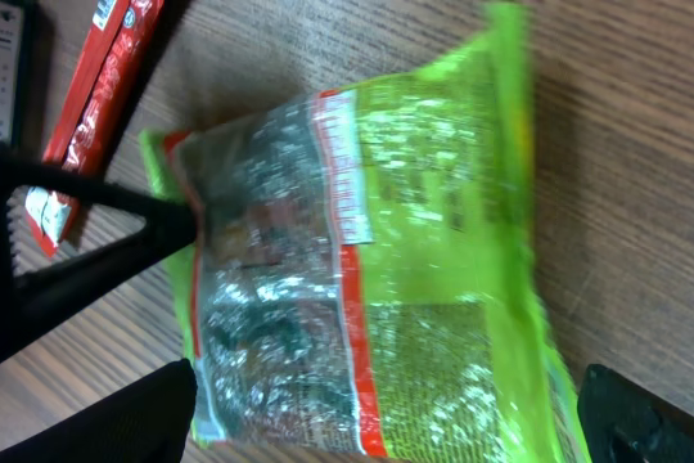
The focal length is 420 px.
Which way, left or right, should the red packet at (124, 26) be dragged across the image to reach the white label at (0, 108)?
left
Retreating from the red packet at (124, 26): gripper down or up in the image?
down
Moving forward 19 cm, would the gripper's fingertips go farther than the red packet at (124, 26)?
yes
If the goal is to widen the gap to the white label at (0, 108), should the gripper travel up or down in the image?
down
